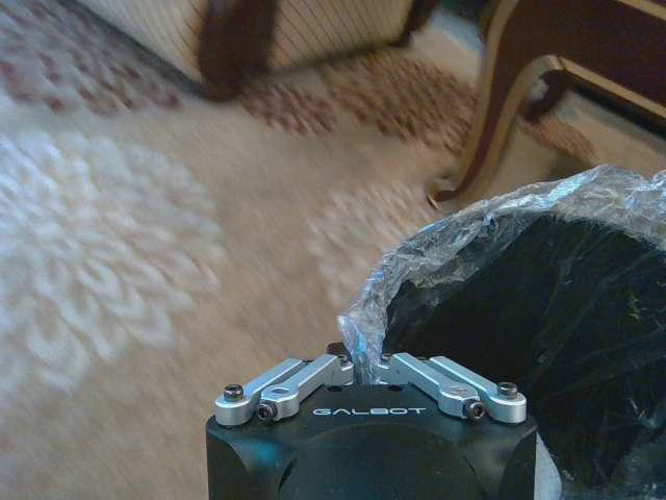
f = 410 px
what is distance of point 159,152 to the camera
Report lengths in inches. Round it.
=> About 28 in from the camera.
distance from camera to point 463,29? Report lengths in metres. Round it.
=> About 1.84 m.
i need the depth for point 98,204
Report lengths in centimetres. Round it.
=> It's about 59 cm away.
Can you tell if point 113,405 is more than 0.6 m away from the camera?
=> No
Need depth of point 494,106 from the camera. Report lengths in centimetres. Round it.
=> It's about 66 cm away.
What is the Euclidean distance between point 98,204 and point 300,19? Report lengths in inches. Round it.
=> About 24 in.
